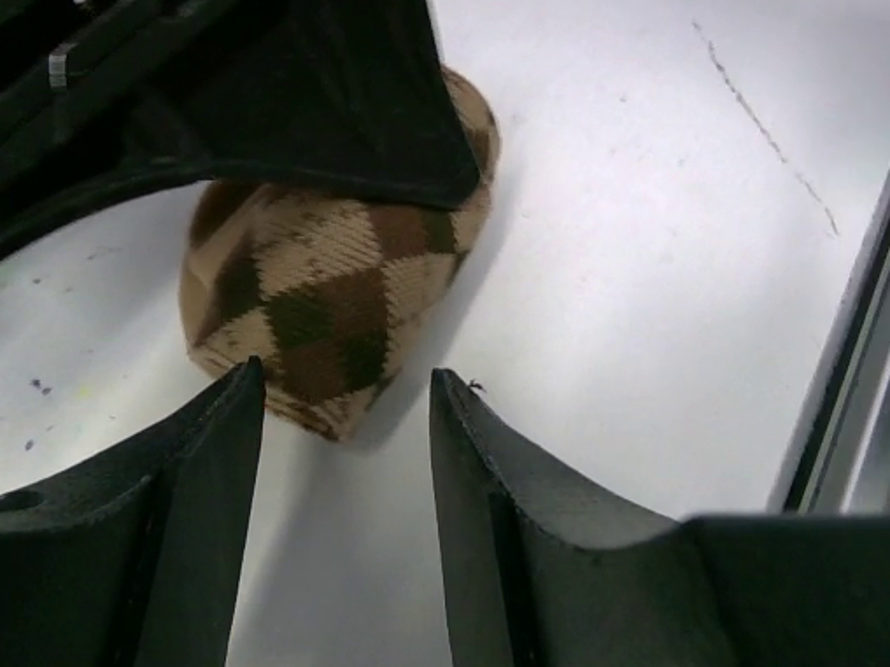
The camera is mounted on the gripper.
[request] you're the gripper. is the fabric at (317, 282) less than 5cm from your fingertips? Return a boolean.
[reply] True
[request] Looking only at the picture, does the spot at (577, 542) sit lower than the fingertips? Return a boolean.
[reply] True
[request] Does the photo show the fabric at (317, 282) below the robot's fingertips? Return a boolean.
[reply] False
